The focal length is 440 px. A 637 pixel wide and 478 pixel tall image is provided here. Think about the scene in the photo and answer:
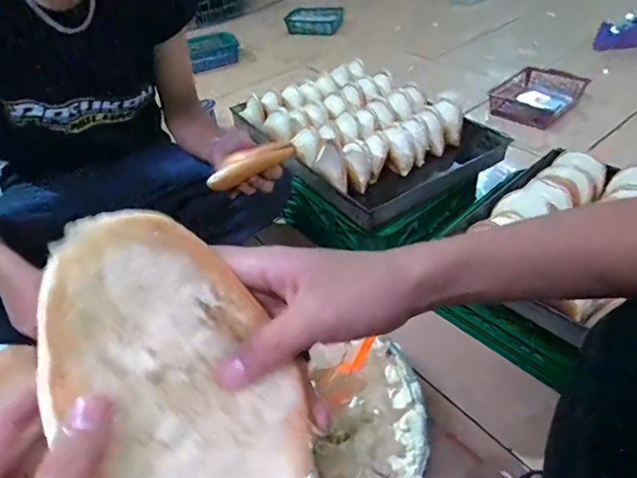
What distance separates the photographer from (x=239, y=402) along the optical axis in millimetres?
230

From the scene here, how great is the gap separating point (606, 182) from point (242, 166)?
0.725 m

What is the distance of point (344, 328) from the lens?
22.6 cm

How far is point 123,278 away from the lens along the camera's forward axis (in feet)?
0.721

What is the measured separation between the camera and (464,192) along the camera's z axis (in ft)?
3.379

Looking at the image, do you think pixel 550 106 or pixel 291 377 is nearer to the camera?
pixel 291 377

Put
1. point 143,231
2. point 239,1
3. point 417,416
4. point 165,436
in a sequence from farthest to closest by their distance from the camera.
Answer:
point 239,1 > point 417,416 > point 143,231 > point 165,436

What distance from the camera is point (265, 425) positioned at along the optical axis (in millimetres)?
227

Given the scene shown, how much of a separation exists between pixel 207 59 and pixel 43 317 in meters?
2.168

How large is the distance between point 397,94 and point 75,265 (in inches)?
41.24

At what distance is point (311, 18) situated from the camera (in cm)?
225.9

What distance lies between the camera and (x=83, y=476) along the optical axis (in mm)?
171

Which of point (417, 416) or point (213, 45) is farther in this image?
point (213, 45)

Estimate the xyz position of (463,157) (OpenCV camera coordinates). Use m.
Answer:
(0.351, -0.198, 1.060)

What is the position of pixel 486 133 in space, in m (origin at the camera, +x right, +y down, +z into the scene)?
(0.395, -0.248, 1.029)

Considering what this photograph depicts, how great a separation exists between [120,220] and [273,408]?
0.125 m

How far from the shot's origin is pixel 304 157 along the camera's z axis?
97.9cm

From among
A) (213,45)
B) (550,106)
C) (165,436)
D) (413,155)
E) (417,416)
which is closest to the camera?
(165,436)

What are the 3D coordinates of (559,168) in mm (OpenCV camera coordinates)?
(479, -140, 870)

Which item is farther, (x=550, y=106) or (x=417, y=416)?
(x=550, y=106)

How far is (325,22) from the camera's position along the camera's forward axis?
2.237 metres

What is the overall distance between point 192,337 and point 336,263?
8.8 centimetres

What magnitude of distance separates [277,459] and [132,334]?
96 mm
